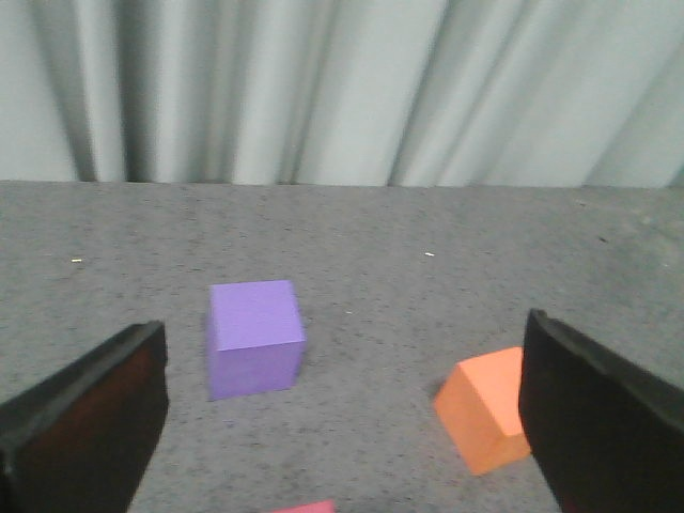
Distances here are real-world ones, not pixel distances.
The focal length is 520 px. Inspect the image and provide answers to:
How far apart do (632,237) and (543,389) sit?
2.229 feet

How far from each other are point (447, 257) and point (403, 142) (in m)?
0.162

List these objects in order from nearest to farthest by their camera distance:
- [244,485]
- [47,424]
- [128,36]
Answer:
[47,424]
[244,485]
[128,36]

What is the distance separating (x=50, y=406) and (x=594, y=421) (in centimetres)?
7.6

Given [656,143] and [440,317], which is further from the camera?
[656,143]

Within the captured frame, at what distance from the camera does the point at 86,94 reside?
514 mm

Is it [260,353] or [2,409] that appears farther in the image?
[260,353]

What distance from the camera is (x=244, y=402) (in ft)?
1.290

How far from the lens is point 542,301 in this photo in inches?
21.68

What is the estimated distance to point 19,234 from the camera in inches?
18.67

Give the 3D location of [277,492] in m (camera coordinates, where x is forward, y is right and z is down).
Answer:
(0.349, -0.043, 0.172)

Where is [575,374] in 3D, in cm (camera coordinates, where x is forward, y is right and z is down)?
(8.4, 3.7, 2.2)

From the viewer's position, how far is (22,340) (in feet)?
1.299

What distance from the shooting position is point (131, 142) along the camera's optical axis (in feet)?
1.865

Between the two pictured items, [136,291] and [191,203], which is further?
[191,203]

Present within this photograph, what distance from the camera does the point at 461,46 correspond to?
569 millimetres

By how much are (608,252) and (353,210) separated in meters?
0.319

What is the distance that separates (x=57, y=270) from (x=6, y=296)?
42mm

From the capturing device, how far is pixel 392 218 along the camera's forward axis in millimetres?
608

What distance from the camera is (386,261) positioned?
0.548m

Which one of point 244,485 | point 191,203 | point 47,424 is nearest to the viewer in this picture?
point 47,424

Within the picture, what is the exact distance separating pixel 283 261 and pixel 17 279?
0.738ft

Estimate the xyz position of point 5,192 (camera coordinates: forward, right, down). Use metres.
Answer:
(0.510, -0.325, -0.038)
